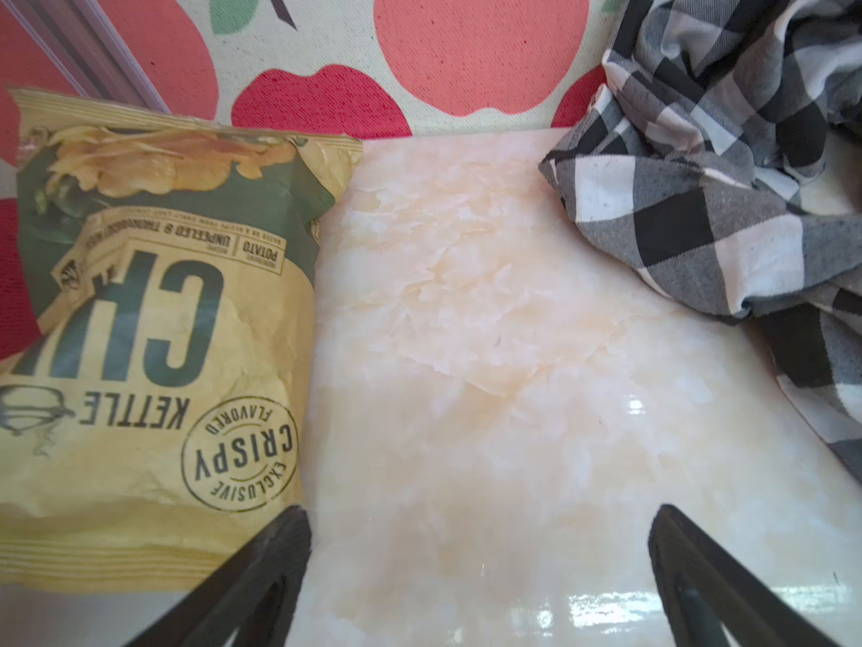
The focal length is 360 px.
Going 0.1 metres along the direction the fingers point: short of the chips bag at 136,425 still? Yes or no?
no
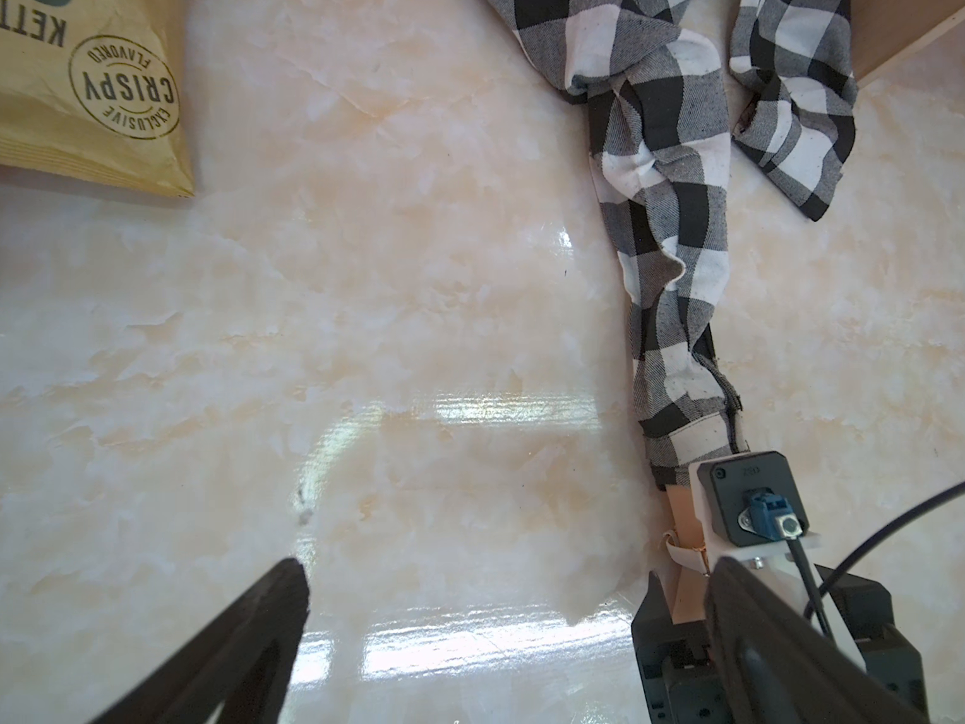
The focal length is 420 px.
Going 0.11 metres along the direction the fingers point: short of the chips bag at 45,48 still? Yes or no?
yes
